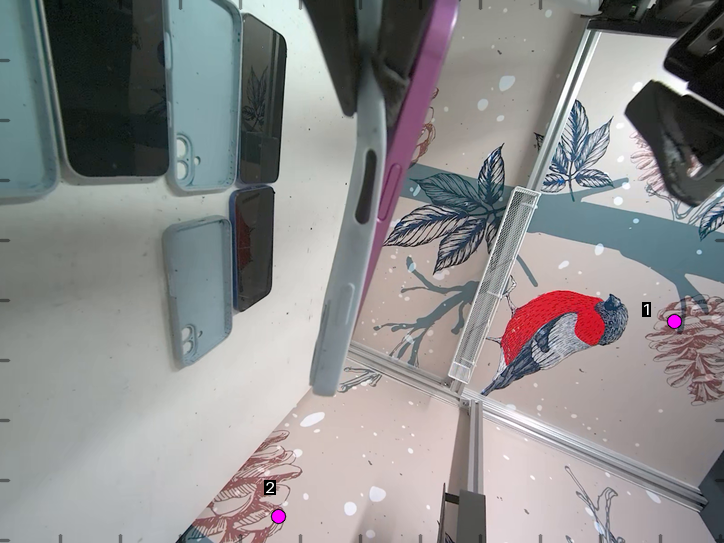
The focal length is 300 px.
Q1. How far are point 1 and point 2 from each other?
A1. ~89.9 cm

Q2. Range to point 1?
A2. ~66.4 cm

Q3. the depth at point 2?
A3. ~50.6 cm

